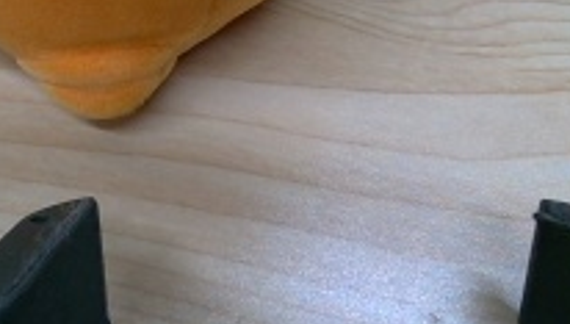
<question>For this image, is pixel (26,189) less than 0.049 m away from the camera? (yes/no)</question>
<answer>no</answer>
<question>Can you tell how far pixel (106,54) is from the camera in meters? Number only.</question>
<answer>0.105</answer>
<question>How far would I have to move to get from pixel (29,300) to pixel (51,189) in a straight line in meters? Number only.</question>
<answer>0.054</answer>
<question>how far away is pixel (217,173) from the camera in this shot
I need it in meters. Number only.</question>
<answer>0.118</answer>
